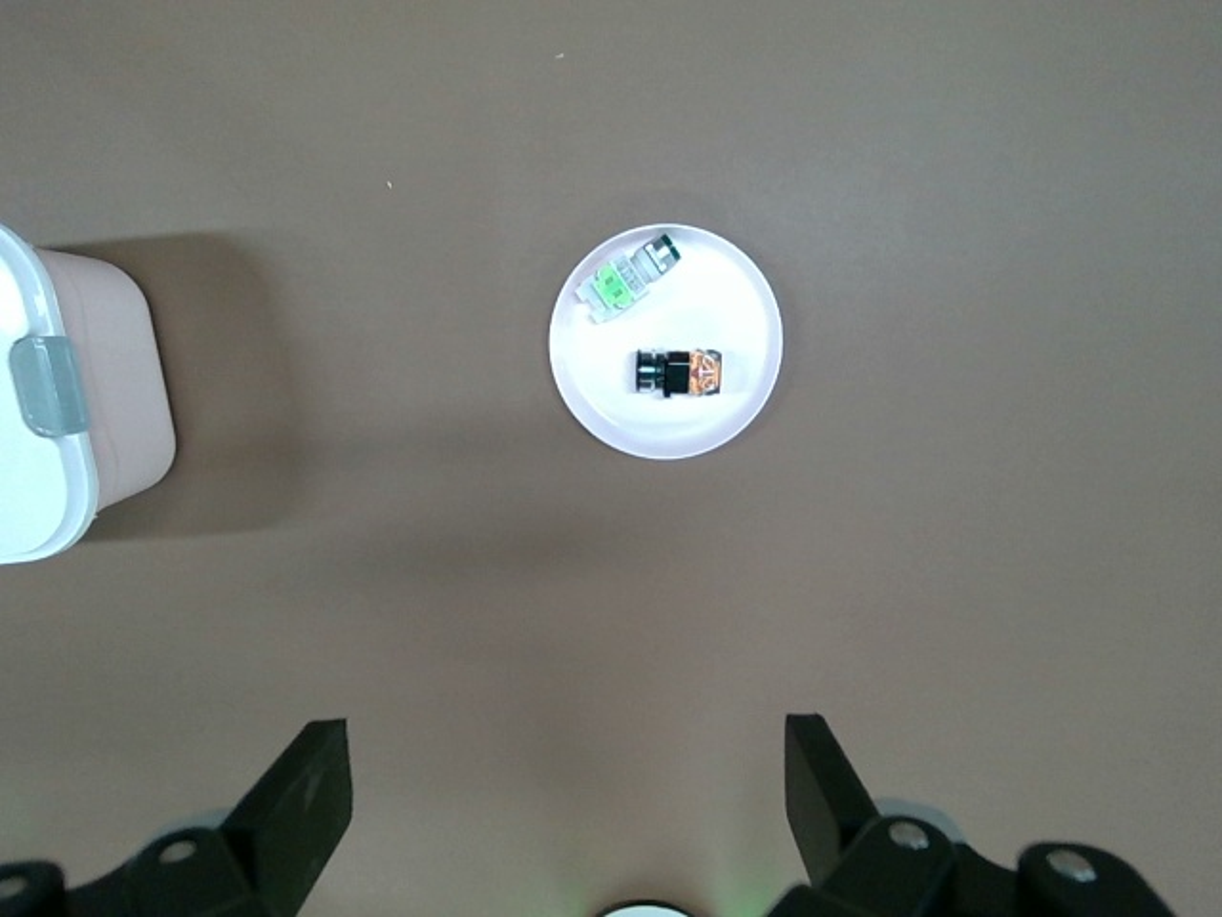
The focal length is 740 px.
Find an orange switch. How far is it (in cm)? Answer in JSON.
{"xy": [682, 369], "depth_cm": 58.5}
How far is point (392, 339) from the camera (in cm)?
61.7
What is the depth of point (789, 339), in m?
0.60
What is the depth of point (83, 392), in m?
0.50
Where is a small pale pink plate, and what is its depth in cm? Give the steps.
Position in the image: (592, 390)
Edges: (665, 224), (665, 459)
Size in pixels = 459 - 224 = 235 px
Physical size ≈ 18.5 cm
Depth = focal length * physical size / size in pixels = 740 * 18.5 / 235 = 58.3 cm
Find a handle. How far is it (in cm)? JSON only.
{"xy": [50, 386], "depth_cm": 47.9}
